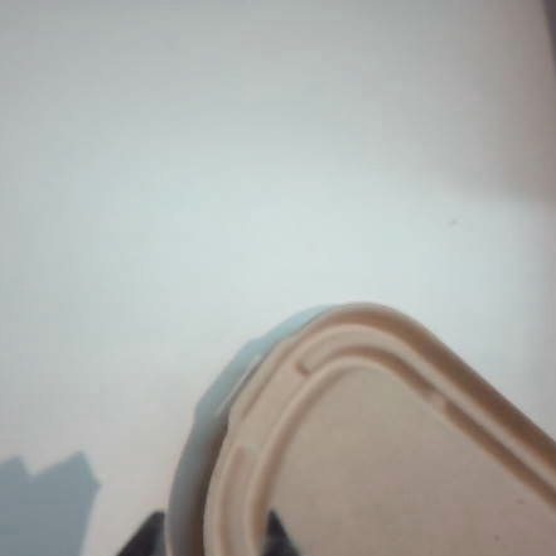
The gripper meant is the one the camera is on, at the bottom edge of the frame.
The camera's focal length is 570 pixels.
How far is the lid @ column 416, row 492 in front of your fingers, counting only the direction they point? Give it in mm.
80
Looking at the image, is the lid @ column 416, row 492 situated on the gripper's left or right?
right
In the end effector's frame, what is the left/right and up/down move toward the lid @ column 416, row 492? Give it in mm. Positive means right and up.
[59, -76]
